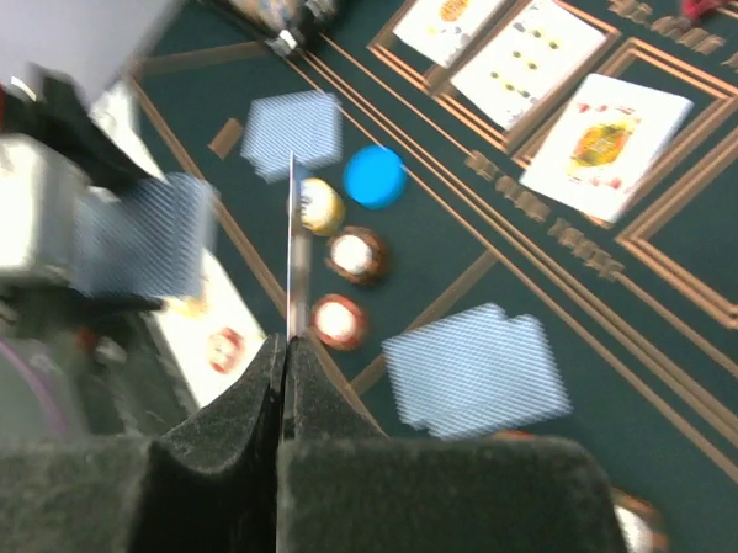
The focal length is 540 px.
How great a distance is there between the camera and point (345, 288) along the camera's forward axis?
1.430ft

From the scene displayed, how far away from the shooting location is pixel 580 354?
13.62 inches

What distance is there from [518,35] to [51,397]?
610mm

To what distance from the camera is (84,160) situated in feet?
0.84

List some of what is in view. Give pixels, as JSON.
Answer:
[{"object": "single card", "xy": [292, 244]}]

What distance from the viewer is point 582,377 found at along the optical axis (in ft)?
1.12

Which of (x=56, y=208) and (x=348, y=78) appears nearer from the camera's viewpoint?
(x=56, y=208)

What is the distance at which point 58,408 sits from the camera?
22.73 inches

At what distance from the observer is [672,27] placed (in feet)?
1.21

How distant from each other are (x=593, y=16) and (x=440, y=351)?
0.26 metres

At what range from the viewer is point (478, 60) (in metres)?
0.43

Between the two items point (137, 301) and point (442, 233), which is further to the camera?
point (442, 233)

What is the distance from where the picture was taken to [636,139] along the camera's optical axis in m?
0.36

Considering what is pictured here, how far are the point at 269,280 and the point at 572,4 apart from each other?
321mm

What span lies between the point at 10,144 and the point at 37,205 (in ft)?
0.06

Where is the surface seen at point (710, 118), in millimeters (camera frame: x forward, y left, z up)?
(345, -205, 96)

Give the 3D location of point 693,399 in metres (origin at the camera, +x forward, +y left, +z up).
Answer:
(0.314, -0.178, -0.068)

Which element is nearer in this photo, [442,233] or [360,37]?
[442,233]
